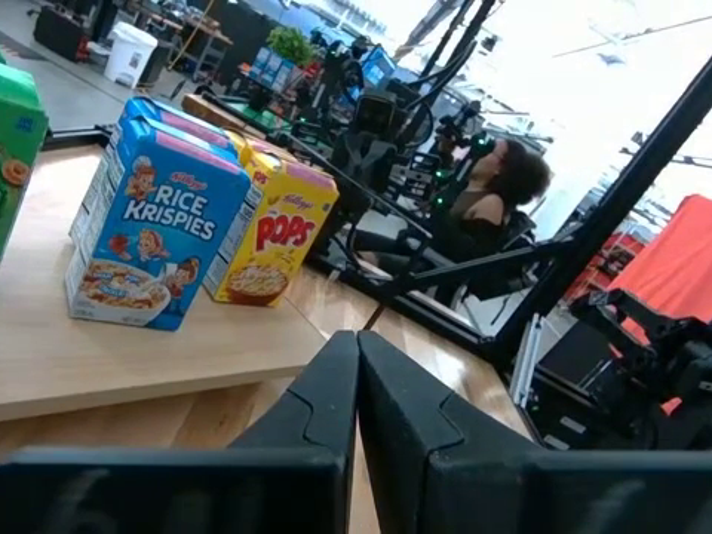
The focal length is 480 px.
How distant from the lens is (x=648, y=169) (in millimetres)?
722

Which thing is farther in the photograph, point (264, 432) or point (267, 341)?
point (267, 341)

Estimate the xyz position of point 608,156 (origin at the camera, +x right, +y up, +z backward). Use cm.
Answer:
(243.5, 106.9, -483.7)

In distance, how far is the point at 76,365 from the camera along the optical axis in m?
0.253

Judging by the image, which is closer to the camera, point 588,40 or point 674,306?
point 674,306

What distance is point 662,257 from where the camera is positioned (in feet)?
11.187

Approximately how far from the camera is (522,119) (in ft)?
17.006

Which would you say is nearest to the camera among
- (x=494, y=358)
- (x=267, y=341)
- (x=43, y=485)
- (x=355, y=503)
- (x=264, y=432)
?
(x=43, y=485)

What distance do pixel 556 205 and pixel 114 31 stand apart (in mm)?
4823

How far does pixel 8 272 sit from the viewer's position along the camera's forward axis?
0.939 ft

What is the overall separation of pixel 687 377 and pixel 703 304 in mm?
2440

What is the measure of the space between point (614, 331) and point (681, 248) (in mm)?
2970

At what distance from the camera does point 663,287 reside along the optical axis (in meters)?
3.198

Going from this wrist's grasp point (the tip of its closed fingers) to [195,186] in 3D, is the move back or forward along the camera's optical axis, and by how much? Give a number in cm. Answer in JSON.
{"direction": "forward", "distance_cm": 16.7}

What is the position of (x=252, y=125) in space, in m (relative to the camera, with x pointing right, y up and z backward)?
(-0.410, 0.558, -1.868)

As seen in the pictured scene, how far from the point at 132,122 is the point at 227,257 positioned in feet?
0.513

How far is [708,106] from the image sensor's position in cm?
68.4

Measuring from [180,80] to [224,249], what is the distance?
535.5cm

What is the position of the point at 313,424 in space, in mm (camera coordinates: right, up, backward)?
(-6, -21, -63)

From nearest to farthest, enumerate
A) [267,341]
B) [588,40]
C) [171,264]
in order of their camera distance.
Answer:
[171,264]
[267,341]
[588,40]

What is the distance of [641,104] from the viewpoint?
4.679 meters

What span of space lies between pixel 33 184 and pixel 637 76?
5400 mm

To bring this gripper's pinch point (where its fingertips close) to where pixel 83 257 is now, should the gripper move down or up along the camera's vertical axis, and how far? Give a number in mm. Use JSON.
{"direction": "up", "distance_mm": 26}

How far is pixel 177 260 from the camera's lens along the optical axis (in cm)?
29.7

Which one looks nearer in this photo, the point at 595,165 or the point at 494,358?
the point at 494,358

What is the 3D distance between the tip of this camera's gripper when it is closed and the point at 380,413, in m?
0.029

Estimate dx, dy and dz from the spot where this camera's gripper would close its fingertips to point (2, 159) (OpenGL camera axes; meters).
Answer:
(-0.156, 0.067, -0.087)
